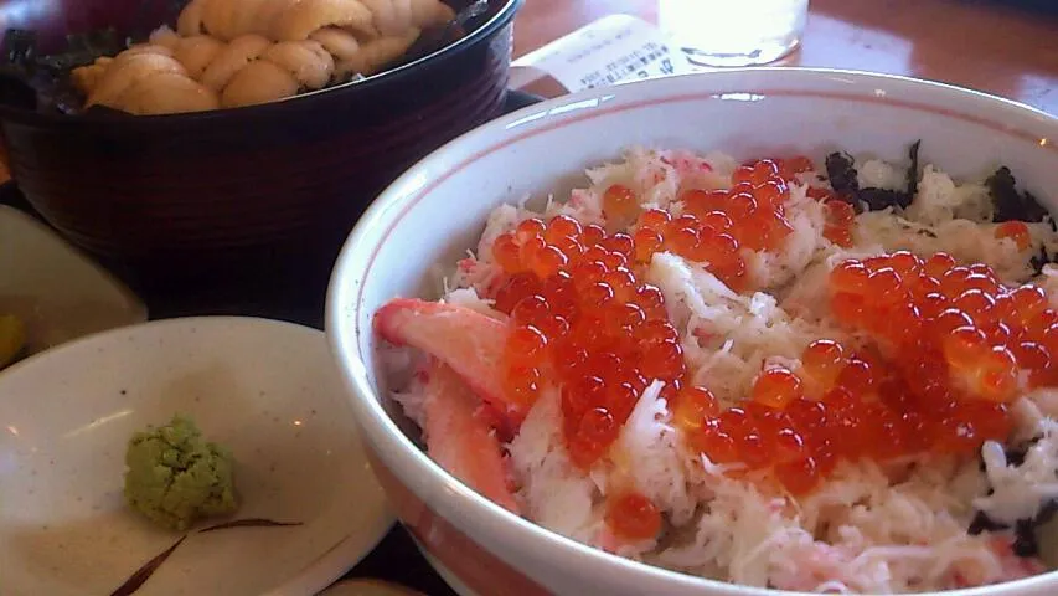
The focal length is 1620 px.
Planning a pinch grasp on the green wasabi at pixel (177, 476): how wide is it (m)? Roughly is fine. 0.02 meters, roughly.
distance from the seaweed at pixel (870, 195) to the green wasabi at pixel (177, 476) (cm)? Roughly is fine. Around 16 centimeters, point to point.
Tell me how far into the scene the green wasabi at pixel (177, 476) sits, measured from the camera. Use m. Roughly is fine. 0.33 meters, roughly.
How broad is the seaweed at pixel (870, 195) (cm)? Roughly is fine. Maybe 2 centimeters.
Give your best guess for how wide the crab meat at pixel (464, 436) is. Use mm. 12 millimeters
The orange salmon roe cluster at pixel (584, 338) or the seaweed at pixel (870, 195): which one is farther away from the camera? The more distant is the seaweed.
